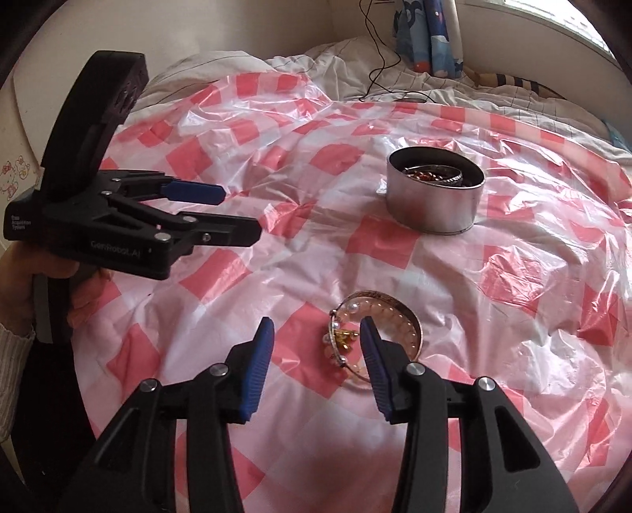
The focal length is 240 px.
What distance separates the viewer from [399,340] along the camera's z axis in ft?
0.46

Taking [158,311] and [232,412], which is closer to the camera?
[232,412]

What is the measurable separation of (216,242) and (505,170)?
0.36 m

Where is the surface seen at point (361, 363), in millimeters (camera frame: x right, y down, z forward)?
(26, 58, 134)

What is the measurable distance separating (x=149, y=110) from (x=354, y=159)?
14.76 inches

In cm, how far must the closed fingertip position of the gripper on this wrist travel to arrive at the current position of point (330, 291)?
5.5

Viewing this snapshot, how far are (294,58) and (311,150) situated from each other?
49.1 cm

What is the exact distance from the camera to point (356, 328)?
0.15m

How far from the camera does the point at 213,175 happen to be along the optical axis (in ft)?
1.02

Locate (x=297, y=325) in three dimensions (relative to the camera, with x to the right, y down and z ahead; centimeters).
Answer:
(-1.4, 4.1, 16.2)

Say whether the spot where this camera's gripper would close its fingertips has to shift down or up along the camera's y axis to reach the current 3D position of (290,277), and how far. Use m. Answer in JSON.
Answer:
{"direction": "up", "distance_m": 0.027}

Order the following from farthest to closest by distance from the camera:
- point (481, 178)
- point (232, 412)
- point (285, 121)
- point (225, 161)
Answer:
point (285, 121) > point (225, 161) > point (481, 178) > point (232, 412)

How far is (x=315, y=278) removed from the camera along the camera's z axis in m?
0.19

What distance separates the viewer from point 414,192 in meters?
0.18

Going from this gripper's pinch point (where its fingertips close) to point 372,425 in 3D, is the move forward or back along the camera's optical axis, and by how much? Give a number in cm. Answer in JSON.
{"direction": "back", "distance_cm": 2.7}

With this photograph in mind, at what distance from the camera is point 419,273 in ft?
0.55

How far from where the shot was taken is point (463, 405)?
61mm

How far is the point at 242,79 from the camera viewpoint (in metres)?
0.35

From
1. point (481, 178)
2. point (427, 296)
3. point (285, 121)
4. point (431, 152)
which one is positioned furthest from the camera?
point (285, 121)

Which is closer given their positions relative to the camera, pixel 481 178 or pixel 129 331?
pixel 129 331

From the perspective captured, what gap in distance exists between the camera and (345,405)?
0.379 feet

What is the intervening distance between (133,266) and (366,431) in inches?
5.19

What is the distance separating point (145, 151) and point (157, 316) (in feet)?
0.84

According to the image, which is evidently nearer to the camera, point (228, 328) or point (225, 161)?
point (228, 328)

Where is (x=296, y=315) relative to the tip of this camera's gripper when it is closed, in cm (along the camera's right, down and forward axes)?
(-1.6, -0.1, 3.9)

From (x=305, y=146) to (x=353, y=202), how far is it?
5.87 inches

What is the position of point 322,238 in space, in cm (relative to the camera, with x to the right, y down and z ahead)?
(0.5, -2.4, 22.1)
